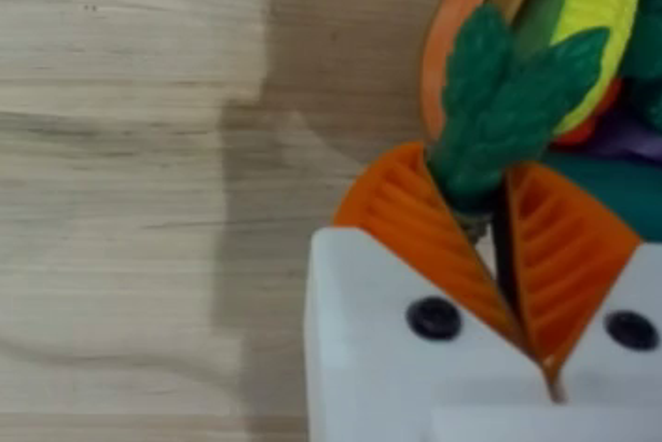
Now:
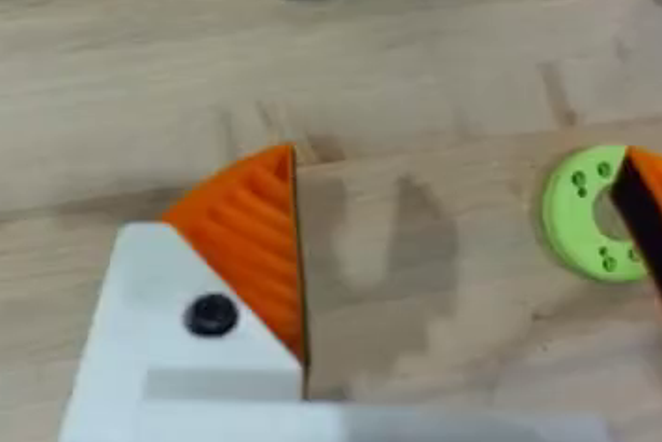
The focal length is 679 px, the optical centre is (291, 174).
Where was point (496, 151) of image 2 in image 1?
out of view
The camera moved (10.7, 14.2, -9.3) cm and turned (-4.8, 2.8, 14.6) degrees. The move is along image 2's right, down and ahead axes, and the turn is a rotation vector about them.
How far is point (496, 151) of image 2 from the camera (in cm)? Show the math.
Match in image 1: out of view, so can't triangulate
Depth ≈ 38.1 cm
